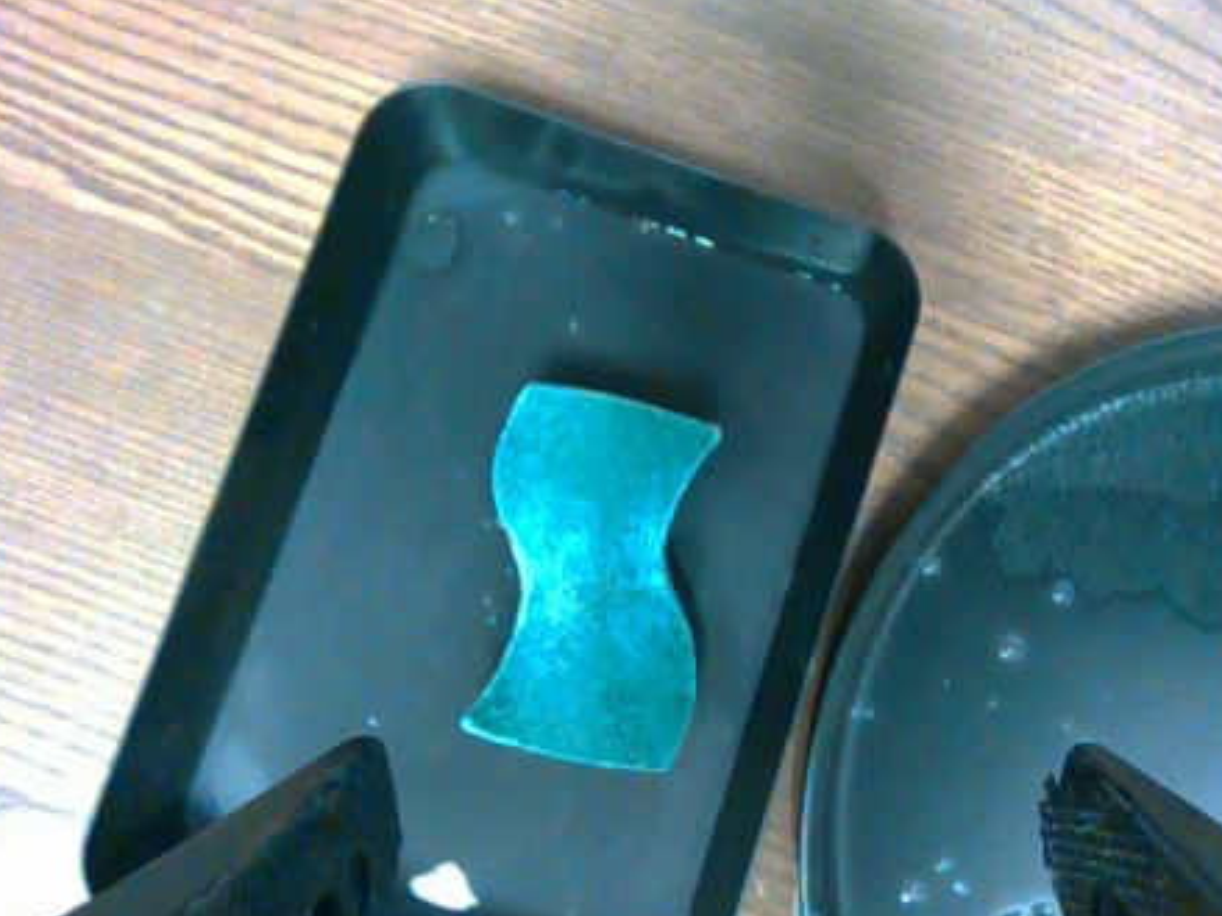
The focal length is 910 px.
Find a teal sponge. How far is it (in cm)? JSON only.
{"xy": [594, 613], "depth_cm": 28.3}
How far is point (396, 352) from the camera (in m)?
0.314
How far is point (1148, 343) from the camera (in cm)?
33.2
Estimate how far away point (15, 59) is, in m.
0.312
